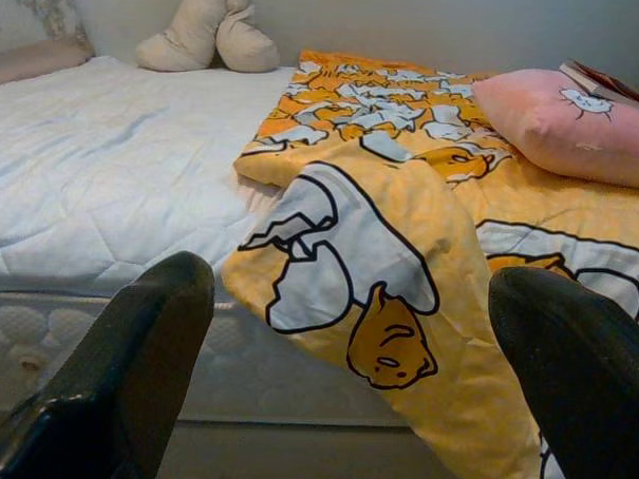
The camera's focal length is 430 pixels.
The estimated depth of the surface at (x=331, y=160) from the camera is 527 millimetres.
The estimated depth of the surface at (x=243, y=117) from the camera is 931 millimetres.
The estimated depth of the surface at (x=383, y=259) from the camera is 485 millimetres.
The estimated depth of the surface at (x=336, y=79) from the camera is 1299 millimetres.
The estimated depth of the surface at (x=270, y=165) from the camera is 581 millimetres.
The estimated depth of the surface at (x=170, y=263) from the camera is 93 millimetres.
